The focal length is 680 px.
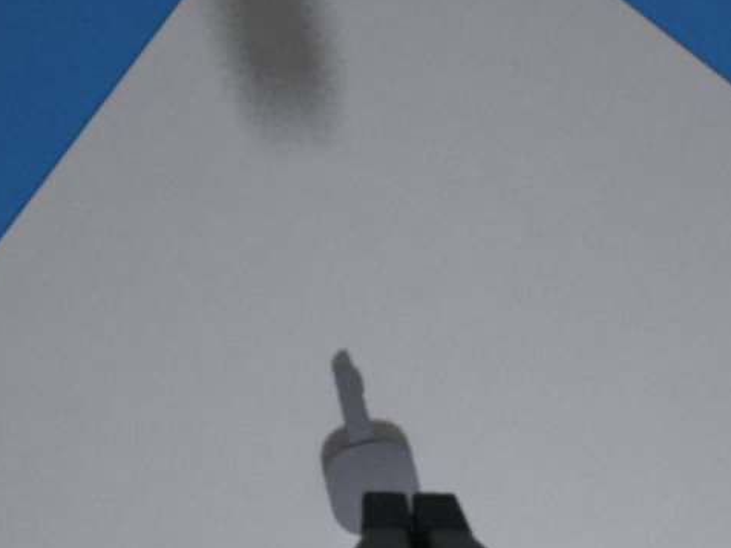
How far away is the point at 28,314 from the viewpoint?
0.663ft

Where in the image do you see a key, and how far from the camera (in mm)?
[363, 459], 198 mm

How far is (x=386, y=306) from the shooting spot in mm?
203

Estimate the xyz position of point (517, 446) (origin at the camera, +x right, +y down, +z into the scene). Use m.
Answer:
(0.045, 0.052, 0.202)

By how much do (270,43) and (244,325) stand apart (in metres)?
0.084

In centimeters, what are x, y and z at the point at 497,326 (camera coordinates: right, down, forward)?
(3.9, 1.6, 20.3)

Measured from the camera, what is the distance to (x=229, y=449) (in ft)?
0.661

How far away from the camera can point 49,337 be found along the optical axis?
202 millimetres

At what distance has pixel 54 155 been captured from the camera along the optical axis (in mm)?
204

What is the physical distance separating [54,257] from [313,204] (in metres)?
0.079

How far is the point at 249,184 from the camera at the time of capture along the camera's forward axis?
20.4 cm

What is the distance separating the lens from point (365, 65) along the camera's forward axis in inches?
8.08

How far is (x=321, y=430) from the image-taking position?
0.662 ft
